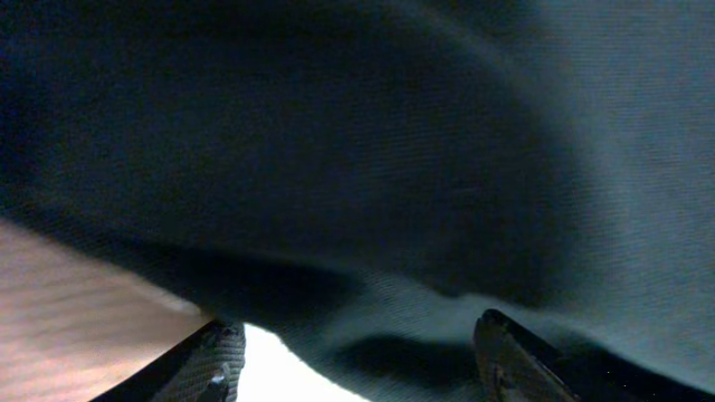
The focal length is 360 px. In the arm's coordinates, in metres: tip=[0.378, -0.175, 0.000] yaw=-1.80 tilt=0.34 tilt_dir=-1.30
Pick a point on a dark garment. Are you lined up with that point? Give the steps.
Dark garment: at (373, 168)
Going straight down, the gripper lands at: (348, 312)
Error right in the picture ~ 0.008 m
Error up in the picture ~ 0.041 m
Picture right, in the arm's axes = (cos(yaw), sin(yaw)) = (cos(-1.80), sin(-1.80)) = (-0.227, -0.974)
Picture up, in the arm's axes = (-sin(yaw), cos(yaw)) = (0.974, -0.227)
Move = error right * picture right + error up * picture up = 0.008 * (-0.227, -0.974) + 0.041 * (0.974, -0.227) = (0.038, -0.017) m
New position = tip + move = (0.378, -0.175) + (0.038, -0.017) = (0.416, -0.192) m
Length of the move = sqrt(0.038**2 + (-0.017)**2) = 0.042 m
Lined up (within 0.02 m)? 0.042 >= 0.02, so no
